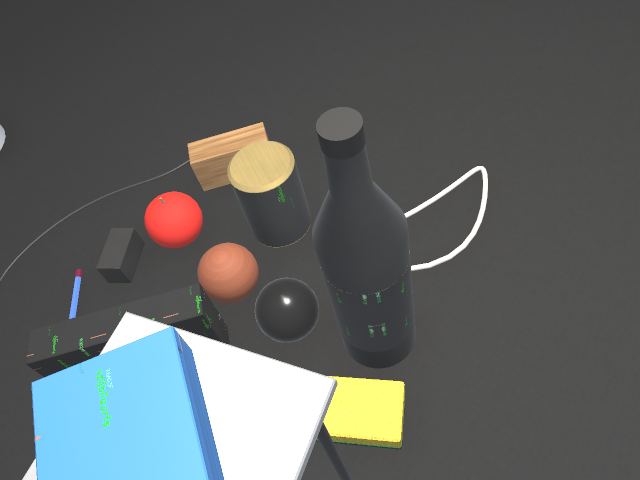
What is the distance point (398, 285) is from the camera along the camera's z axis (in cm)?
48.0

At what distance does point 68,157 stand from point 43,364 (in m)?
0.392

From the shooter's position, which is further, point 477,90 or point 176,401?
point 477,90

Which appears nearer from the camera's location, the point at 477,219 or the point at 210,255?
the point at 210,255

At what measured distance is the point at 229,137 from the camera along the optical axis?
0.742 metres

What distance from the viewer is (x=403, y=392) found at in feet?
1.801

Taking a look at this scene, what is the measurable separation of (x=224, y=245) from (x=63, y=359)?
0.631 ft

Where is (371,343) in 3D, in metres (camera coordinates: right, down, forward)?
(0.048, 0.096, 0.546)

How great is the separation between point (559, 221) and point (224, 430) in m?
0.508

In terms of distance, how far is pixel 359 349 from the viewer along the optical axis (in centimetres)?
56.6

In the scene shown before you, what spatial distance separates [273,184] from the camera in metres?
0.612

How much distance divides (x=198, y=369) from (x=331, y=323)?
0.351 metres

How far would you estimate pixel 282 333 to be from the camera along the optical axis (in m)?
0.584

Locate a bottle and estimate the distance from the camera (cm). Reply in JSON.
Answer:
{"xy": [363, 248], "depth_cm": 43.2}

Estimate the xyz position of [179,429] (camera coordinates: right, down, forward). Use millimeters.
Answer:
(-58, 78, 242)

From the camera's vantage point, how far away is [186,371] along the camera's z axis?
0.866 ft

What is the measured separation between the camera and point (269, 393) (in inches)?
10.82
